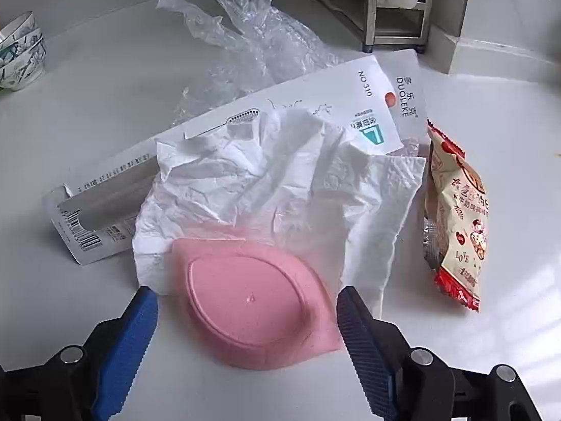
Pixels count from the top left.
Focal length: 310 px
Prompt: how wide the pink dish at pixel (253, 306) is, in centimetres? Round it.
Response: 6

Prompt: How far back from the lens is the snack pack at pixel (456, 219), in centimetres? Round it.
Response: 14

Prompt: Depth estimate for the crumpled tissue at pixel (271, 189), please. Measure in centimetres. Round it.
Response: 15

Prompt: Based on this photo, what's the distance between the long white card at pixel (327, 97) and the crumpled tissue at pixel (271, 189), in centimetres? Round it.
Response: 5

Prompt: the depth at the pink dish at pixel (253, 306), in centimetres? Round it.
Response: 13

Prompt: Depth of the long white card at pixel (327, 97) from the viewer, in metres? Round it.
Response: 0.14

